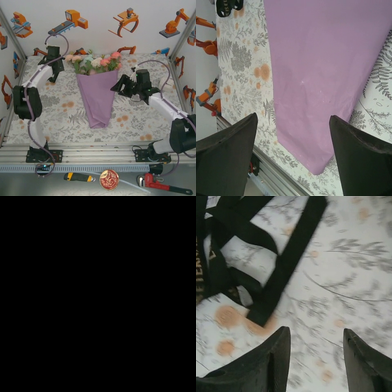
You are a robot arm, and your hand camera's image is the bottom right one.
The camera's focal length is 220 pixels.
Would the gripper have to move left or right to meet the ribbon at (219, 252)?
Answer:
left
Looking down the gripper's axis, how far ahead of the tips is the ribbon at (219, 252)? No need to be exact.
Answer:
5 inches
